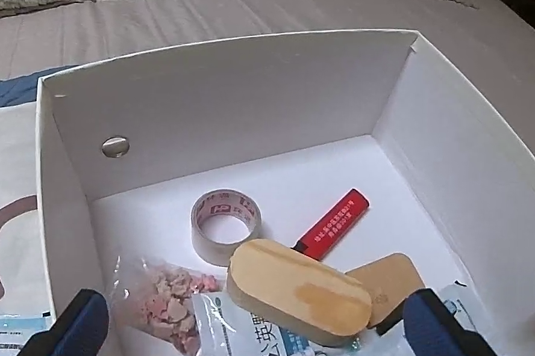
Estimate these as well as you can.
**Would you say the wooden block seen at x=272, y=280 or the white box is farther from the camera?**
The white box.

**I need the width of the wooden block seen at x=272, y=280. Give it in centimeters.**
4.2 cm.

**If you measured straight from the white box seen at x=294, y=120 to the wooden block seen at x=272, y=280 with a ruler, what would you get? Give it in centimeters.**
12.8 cm.

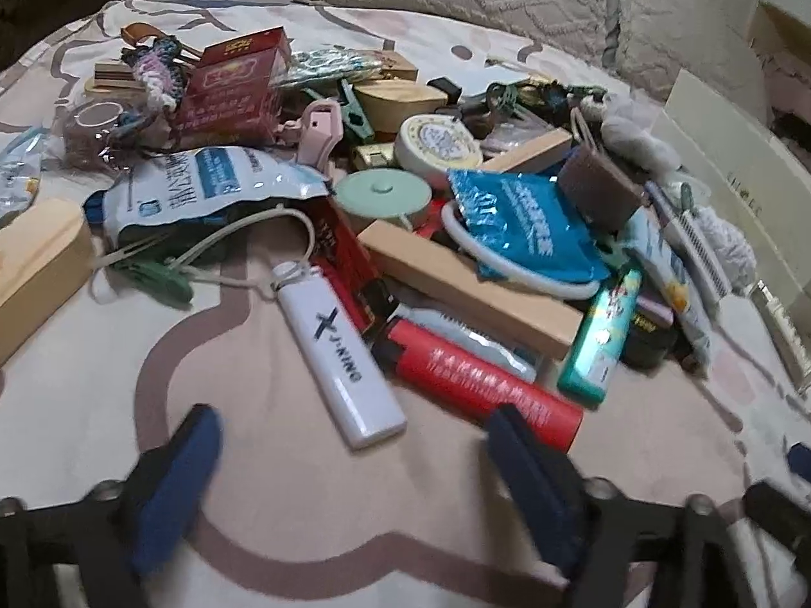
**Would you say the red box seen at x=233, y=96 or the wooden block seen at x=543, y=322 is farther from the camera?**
The red box.

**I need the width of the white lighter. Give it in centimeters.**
2.0 cm.

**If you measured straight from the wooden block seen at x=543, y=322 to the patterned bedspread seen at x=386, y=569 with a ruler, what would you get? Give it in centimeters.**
9.4 cm.

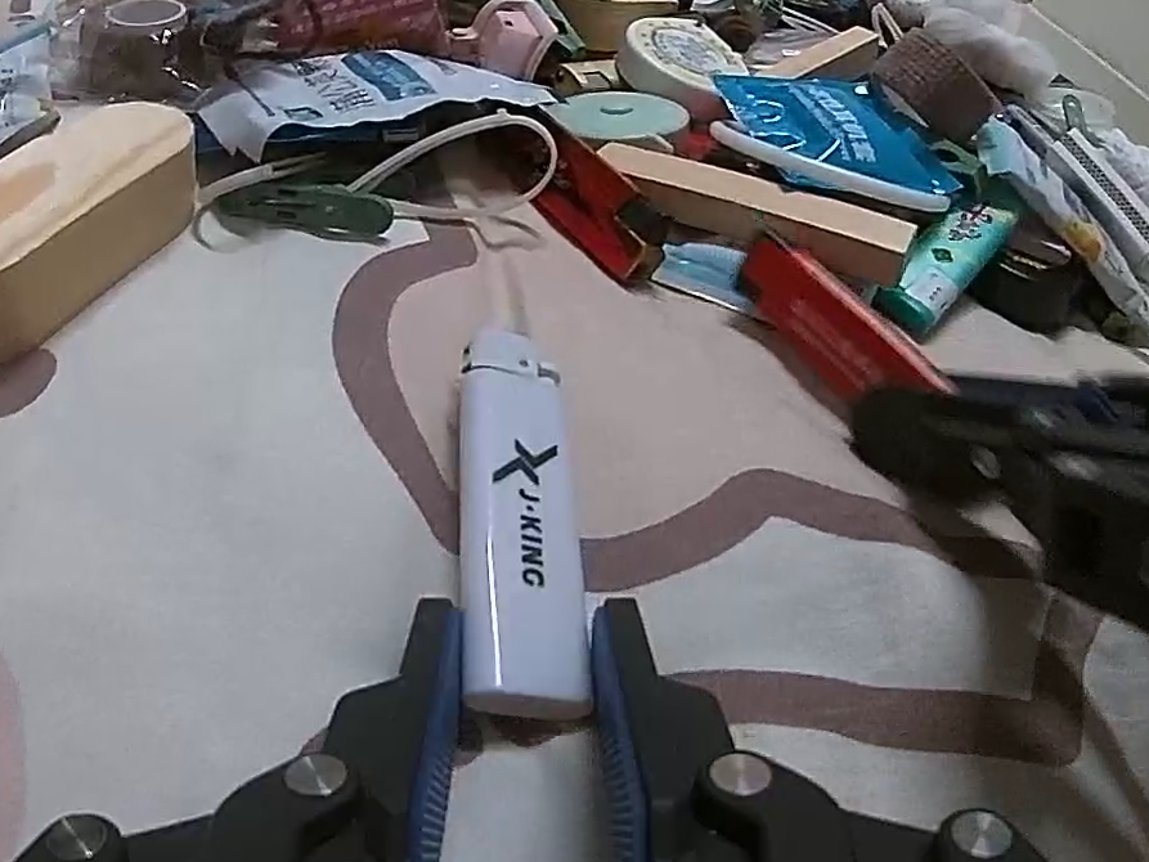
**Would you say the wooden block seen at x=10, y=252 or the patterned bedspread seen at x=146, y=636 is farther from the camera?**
The wooden block.

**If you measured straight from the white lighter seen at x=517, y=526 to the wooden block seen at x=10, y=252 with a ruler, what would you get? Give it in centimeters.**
11.3 cm.

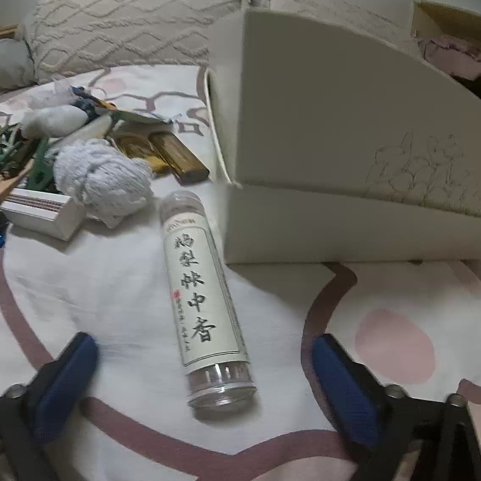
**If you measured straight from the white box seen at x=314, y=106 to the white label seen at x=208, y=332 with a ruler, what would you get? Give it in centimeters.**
8.6 cm.

